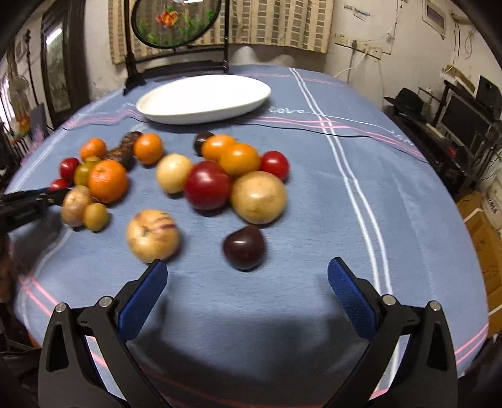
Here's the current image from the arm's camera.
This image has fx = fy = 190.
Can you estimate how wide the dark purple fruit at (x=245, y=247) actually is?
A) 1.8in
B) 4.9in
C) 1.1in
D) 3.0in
C
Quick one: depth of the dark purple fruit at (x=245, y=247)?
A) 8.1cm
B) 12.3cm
B
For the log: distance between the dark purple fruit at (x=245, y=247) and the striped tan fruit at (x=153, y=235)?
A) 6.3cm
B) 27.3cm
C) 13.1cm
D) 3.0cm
A
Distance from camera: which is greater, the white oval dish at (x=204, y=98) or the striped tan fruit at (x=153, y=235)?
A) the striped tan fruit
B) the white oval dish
B
